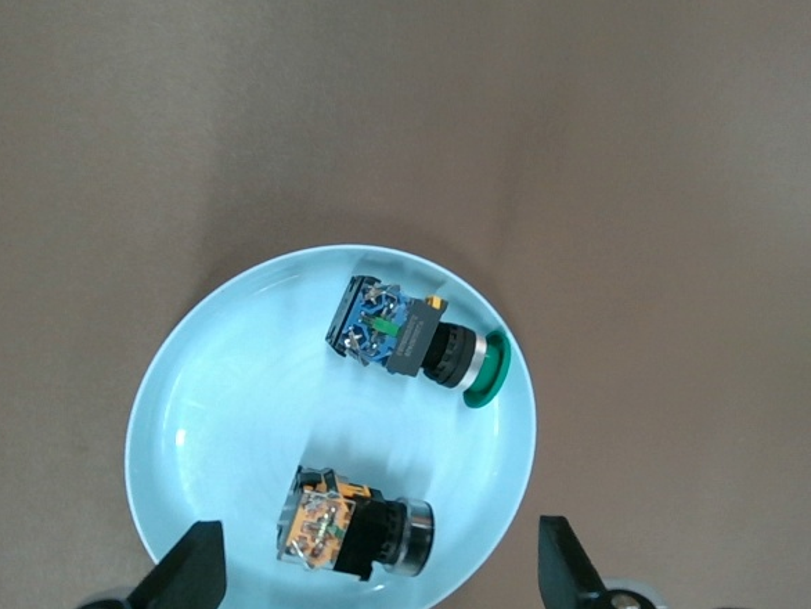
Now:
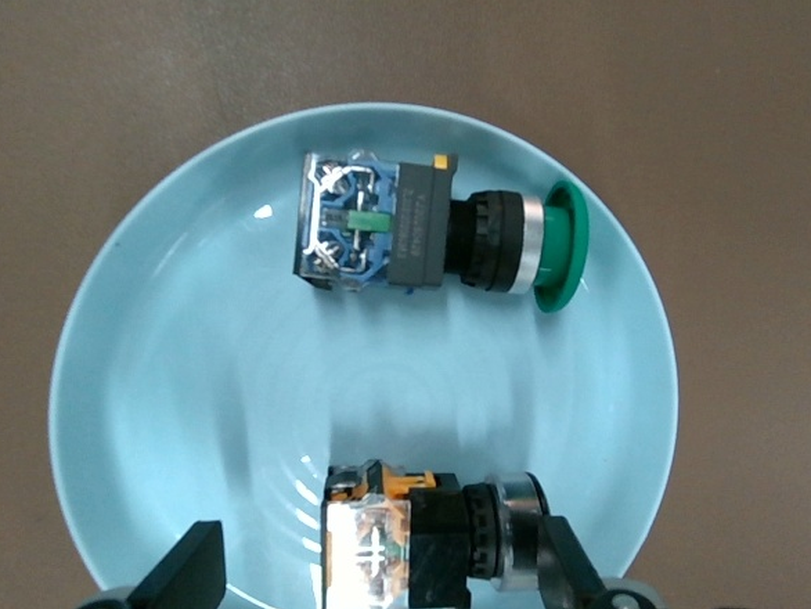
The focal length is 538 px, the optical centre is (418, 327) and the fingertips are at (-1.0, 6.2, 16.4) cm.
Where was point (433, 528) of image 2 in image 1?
[363, 522]
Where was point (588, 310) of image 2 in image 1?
[490, 412]
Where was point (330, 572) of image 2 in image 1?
[290, 534]
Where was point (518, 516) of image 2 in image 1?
[415, 528]
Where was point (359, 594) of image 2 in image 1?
[303, 553]
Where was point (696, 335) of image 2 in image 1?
[550, 442]
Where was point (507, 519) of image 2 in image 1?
[408, 528]
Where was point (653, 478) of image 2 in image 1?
[498, 525]
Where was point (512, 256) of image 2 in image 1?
[461, 370]
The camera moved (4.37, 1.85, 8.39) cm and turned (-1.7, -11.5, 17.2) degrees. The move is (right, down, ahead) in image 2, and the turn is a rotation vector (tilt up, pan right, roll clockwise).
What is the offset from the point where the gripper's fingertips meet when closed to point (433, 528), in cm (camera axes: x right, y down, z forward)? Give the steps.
Same point in image 1: (363, 522)
Lens distortion: small
With the camera's turn undone = (363, 522) rotated by (1.7, 11.5, -17.2) degrees = (528, 498)
Shift in x = 528 - 433 = 95 px
Pixels from centre = 528 - 418 = 110 px
Depth = (focal length × move right - pixels from centre × move ahead) / shift = (538 × 4.37 - 110 × 8.39) / 95 = (2351.06 - 922.9) / 95 = 1428.16 / 95 = 15.0 cm
Right of the camera = (x - centre x) × depth / focal length = (433 - 418) × 15.0 / 538 = 0.4 cm
Down from the camera = (y - centre y) × depth / focal length = (528 - 327) × 15.0 / 538 = 5.6 cm
Offset = (right, down, depth) - fingertips = (0.4, 5.6, 15.0) - (-1.0, 6.2, 16.4) = (1.4, -0.6, -1.4) cm
Between the fingers? yes
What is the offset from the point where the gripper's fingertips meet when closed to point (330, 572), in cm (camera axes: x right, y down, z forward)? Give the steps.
Same point in image 1: (290, 534)
Lens distortion: small
With the camera's turn undone = (290, 534) rotated by (1.7, 11.5, -17.2) degrees = (462, 525)
Shift in x = 462 - 330 = 132 px
Pixels from centre = 462 - 418 = 44 px
Depth = (focal length × move right - pixels from centre × move ahead) / shift = (538 × 4.37 - 44 × 8.39) / 132 = (2351.06 - 369.16) / 132 = 1981.9 / 132 = 15.0 cm
Right of the camera = (x - centre x) × depth / focal length = (330 - 418) × 15.0 / 538 = -2.5 cm
Down from the camera = (y - centre y) × depth / focal length = (572 - 327) × 15.0 / 538 = 6.8 cm
Offset = (right, down, depth) - fingertips = (-2.5, 6.8, 15.0) - (-1.0, 6.2, 16.4) = (-1.5, 0.6, -1.4) cm
Between the fingers? yes
